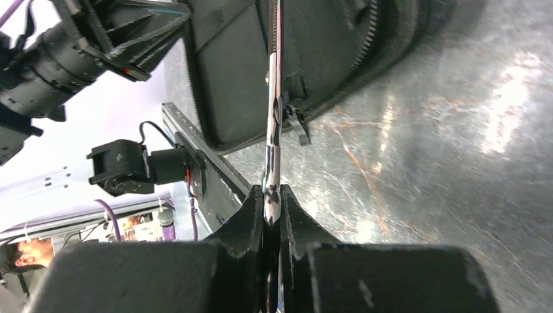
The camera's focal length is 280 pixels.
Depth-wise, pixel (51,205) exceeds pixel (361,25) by 30.4 cm.
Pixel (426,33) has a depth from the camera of 11.1 cm.
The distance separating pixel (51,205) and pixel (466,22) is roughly 55.1 cm.
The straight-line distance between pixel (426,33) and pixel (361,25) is 3.2 cm.
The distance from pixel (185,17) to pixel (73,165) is 32.8 cm.
